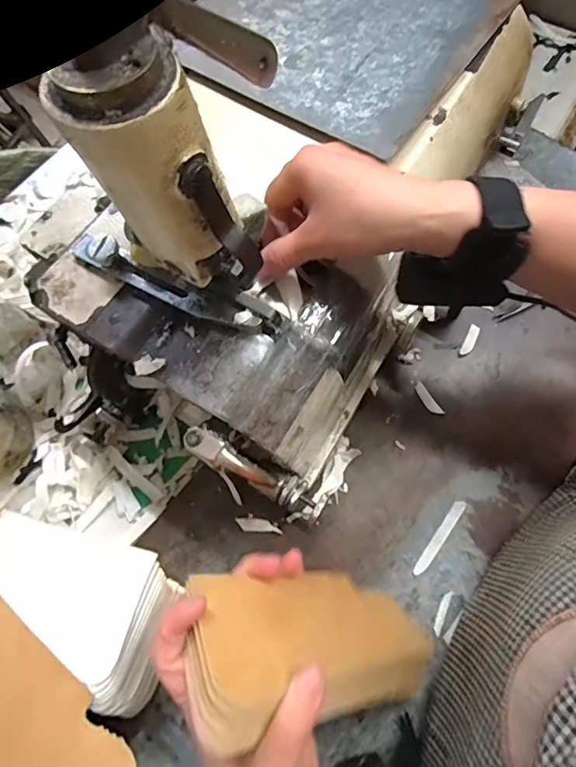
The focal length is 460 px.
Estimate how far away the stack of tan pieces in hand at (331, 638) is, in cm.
28.7
